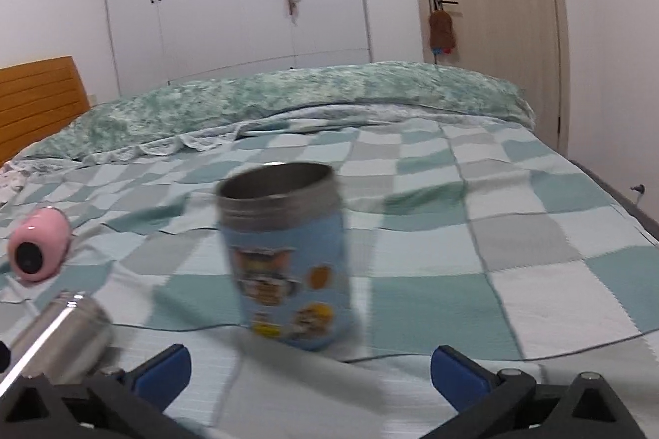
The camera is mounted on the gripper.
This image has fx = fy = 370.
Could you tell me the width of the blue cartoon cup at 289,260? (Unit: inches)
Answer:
2.9
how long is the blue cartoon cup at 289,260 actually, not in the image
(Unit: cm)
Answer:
12.6
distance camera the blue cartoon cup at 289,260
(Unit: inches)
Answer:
8.1
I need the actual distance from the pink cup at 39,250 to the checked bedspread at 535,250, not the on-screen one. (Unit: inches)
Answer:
22.3
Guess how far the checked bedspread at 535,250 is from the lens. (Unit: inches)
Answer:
11.8
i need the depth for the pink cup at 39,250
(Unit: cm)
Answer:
38.0
